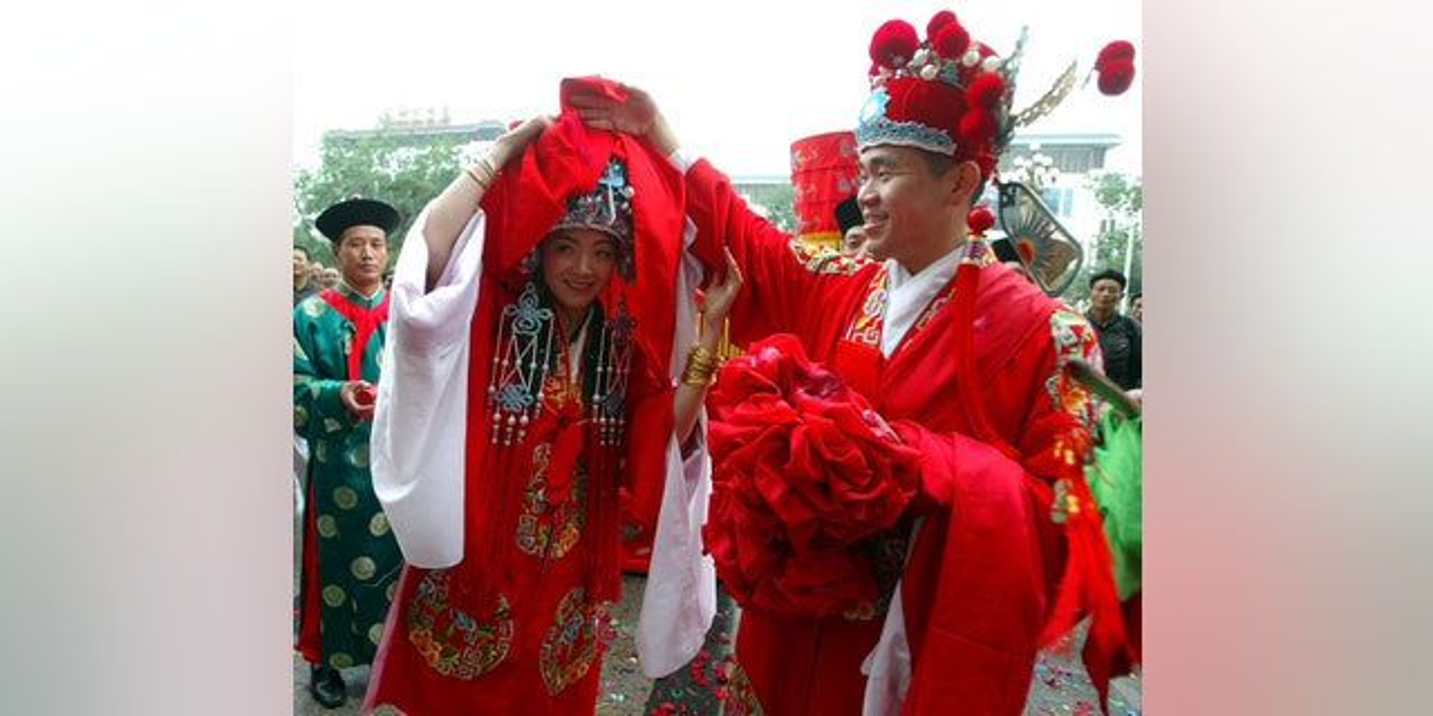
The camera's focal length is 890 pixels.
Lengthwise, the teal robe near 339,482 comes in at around 3.6 feet.
